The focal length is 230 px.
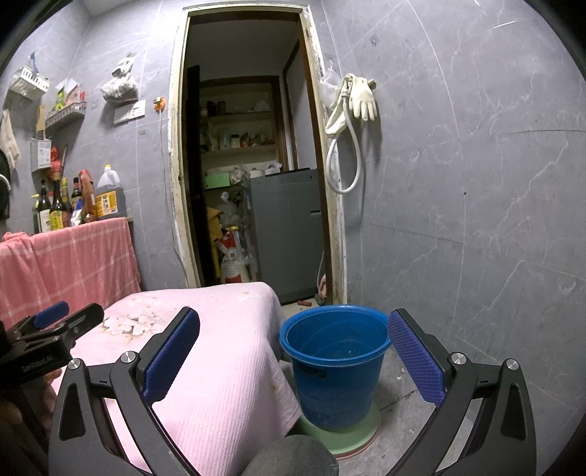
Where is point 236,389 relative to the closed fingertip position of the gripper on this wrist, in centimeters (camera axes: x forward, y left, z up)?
(11.5, 7.2, -15.4)

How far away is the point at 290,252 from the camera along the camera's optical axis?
4.614 feet

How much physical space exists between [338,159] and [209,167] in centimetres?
148.6

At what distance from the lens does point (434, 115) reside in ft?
1.621

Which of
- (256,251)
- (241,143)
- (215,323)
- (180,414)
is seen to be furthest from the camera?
(241,143)

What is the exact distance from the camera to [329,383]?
1.269 feet

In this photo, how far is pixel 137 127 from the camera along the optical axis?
733 millimetres

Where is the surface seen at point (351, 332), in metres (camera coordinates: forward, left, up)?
(0.590, -0.172, -0.252)

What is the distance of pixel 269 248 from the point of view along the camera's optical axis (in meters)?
1.361

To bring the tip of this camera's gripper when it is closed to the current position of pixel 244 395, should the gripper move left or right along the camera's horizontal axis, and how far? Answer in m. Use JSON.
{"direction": "left", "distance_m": 0.062}

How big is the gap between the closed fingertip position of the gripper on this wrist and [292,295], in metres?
1.372

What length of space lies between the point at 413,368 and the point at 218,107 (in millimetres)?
2482

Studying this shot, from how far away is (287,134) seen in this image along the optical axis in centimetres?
203.4

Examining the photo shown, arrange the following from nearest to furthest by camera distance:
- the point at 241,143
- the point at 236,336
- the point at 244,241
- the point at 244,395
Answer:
the point at 244,395, the point at 236,336, the point at 244,241, the point at 241,143

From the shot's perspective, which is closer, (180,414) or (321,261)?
(180,414)

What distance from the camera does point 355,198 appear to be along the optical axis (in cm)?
104.0

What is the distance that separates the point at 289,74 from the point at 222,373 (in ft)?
7.570

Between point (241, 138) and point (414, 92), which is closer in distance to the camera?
point (414, 92)

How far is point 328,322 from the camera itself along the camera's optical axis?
603 millimetres

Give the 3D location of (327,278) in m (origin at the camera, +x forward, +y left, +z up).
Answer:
(1.215, -0.203, -0.192)

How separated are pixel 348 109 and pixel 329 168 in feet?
0.926

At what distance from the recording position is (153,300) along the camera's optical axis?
1.660ft

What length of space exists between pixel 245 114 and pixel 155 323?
2194 mm

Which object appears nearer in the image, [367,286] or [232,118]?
[367,286]

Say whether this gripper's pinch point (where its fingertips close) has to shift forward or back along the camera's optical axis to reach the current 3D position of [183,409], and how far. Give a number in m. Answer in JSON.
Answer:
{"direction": "forward", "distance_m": 0.066}

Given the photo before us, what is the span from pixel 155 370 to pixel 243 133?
92.15 inches

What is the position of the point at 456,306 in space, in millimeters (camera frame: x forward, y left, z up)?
(535, -509, -193)
